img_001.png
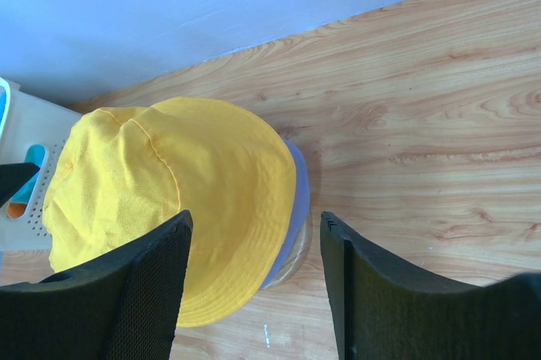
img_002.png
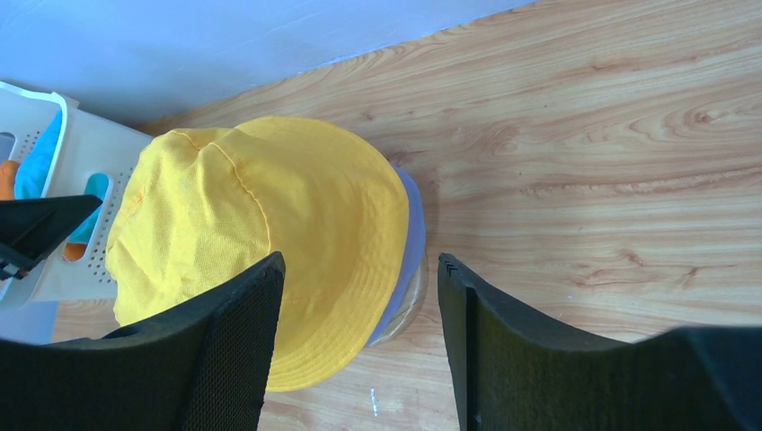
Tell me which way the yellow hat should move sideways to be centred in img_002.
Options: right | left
right

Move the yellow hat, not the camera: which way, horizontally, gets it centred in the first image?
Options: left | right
right

